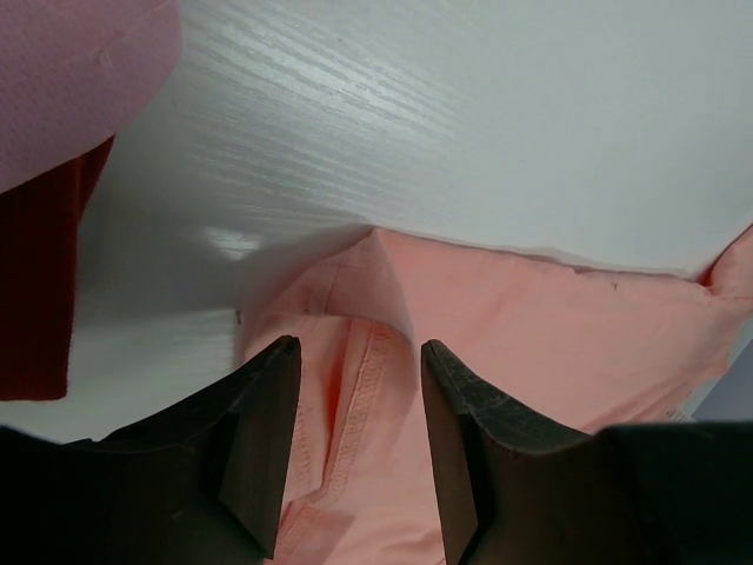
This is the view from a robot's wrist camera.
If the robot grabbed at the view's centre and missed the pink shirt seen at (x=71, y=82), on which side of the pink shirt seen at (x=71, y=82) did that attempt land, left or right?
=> Right.
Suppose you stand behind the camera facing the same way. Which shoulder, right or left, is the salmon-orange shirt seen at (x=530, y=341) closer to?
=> Right.
